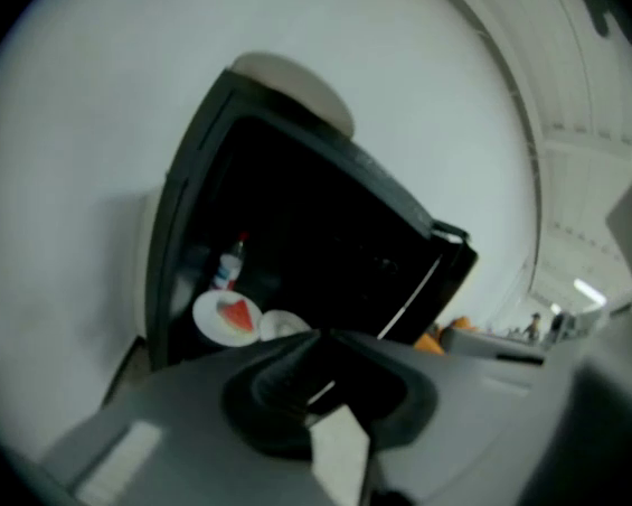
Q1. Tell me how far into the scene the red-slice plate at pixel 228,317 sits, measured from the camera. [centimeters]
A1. 31.4 centimeters.

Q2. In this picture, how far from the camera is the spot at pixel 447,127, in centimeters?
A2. 53.6 centimeters.

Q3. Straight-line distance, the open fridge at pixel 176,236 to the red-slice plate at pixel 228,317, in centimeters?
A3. 23.8 centimeters.

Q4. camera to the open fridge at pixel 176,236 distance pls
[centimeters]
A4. 13.2 centimeters.

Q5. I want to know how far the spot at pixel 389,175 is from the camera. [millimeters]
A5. 170 millimeters.

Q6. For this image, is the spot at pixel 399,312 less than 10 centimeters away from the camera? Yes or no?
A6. No.

